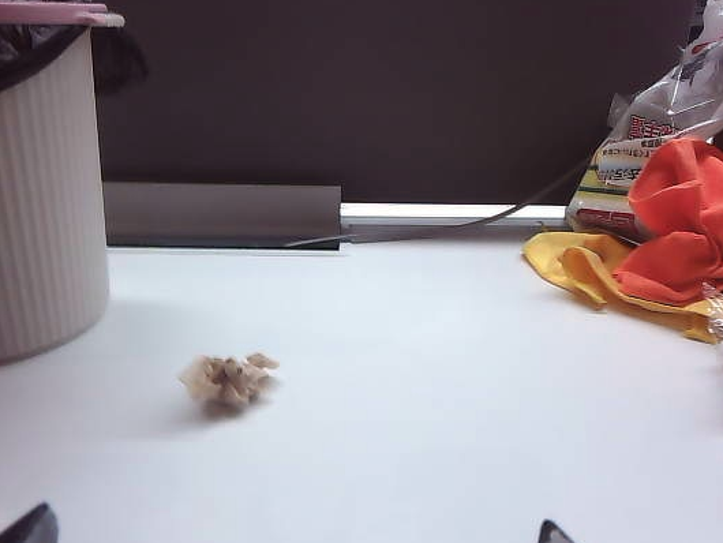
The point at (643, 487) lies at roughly 14 inches from the camera.
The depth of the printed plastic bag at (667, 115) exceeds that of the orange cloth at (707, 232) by 4 inches.
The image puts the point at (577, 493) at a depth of 14 inches.
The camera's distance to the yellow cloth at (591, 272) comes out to 24 inches.
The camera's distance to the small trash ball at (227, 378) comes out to 17 inches.
